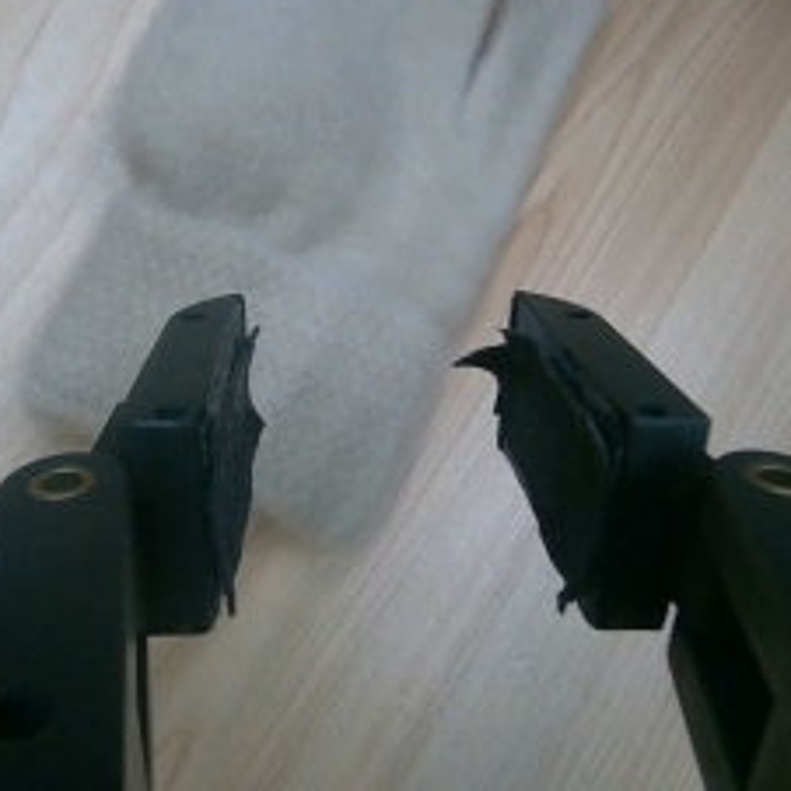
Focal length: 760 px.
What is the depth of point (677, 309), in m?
0.186
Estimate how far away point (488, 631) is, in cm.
16.2
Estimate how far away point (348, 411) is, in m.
0.168
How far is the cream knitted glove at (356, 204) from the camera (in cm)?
18.0
